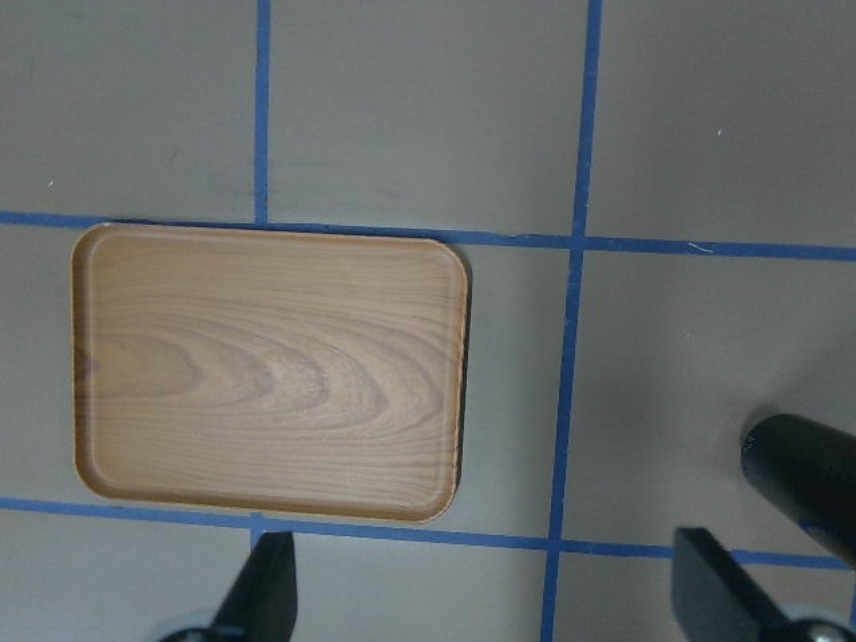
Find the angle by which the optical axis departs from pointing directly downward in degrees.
8°
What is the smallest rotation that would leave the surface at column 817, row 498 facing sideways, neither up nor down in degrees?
4°
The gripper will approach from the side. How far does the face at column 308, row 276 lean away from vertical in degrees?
90°
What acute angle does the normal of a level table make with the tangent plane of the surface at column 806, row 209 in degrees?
90°
